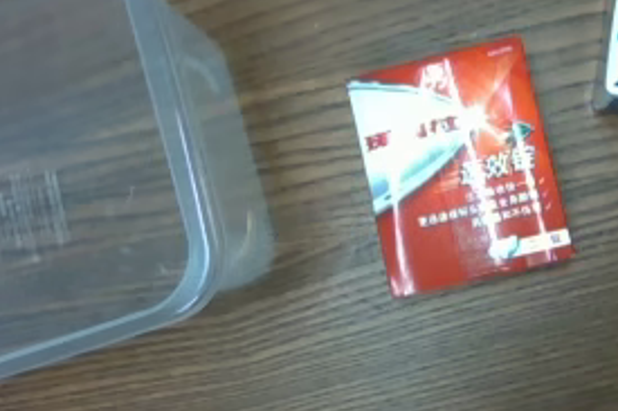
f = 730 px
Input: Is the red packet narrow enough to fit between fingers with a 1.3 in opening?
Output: No.
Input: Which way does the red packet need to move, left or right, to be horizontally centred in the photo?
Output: Left.
